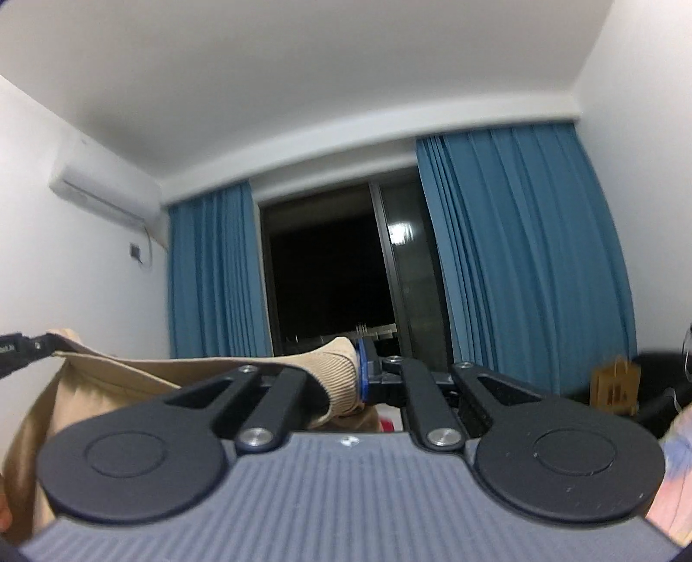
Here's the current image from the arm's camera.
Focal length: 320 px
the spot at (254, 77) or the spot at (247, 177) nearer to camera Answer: spot at (254, 77)
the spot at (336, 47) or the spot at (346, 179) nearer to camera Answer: spot at (336, 47)
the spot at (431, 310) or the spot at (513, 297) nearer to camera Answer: spot at (513, 297)
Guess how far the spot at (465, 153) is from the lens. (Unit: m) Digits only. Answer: 1.85
